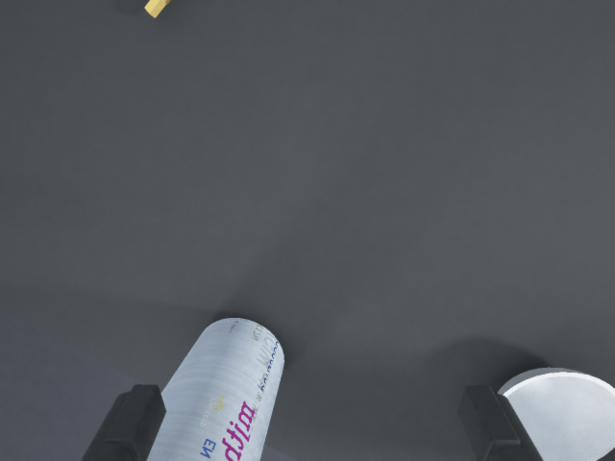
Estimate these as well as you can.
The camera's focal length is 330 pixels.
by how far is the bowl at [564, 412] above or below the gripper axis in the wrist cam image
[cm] down: 12.1 cm
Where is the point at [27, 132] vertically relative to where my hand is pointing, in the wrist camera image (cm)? up: 5.6 cm
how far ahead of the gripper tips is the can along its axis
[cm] 4.3 cm
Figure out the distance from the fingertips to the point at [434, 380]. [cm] 17.0 cm
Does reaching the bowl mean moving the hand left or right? right
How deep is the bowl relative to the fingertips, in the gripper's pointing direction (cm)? 7.9 cm
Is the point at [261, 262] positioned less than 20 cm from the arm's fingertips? yes
